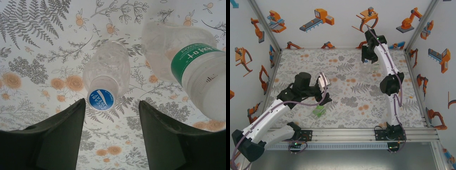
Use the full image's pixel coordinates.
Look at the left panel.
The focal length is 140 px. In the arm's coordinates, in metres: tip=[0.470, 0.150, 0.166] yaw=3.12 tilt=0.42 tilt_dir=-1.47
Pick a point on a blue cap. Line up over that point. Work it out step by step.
Blue cap: pixel (101, 99)
Going straight down, the gripper lands at: (112, 102)
Error right in the image ~ -0.009 m
Error up in the image ~ 0.010 m
Image right, in the arm's axes = (cos(yaw), sin(yaw)) = (cos(3.12), sin(3.12)) = (-1.000, 0.022)
Image up, in the arm's axes = (-sin(yaw), cos(yaw)) = (-0.022, -1.000)
Move = error right * image right + error up * image up = -0.009 * (-1.000, 0.022) + 0.010 * (-0.022, -1.000) = (0.009, -0.010) m
Target = tip + move = (0.470, 0.150) + (0.009, -0.010) = (0.479, 0.140) m
Length of the move = sqrt(0.009**2 + (-0.010)**2) = 0.013 m
Lined up to begin with (within 0.02 m)? 0.013 < 0.02, so yes
